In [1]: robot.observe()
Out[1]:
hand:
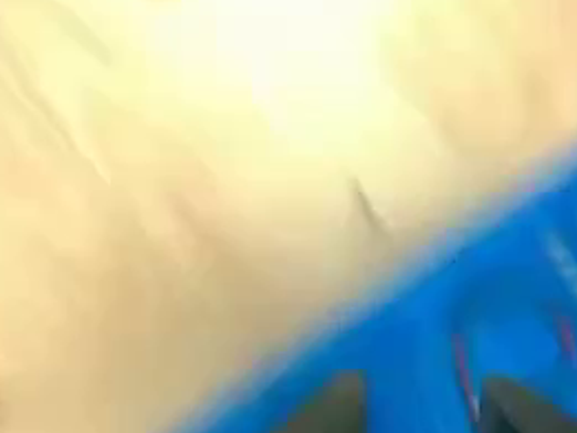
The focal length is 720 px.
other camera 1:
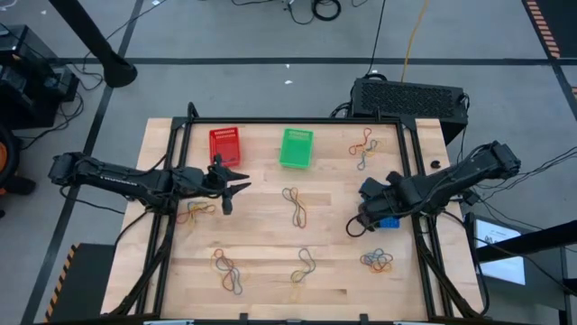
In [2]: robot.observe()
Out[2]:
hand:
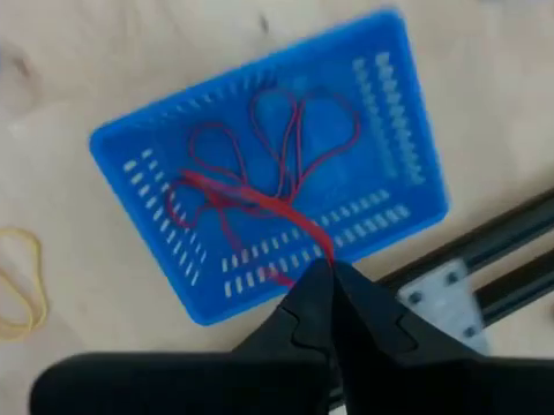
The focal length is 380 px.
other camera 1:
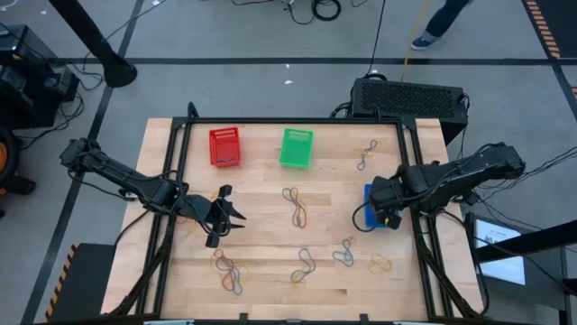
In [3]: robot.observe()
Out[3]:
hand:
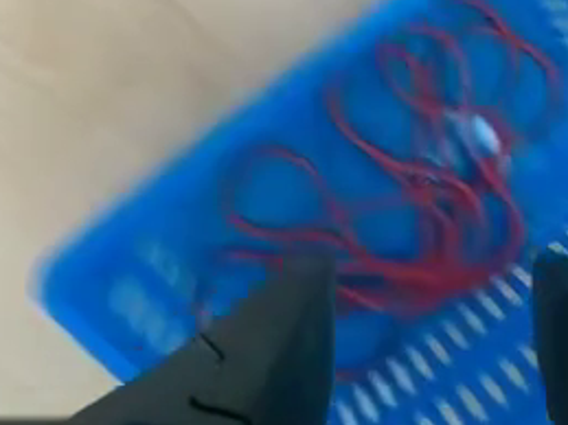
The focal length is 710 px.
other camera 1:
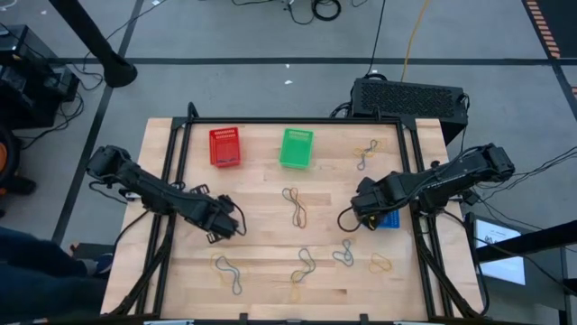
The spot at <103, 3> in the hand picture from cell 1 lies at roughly 230 millimetres from the camera.
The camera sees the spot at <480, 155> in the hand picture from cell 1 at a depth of 235 millimetres.
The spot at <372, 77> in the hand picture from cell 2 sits 206 millimetres from the camera.
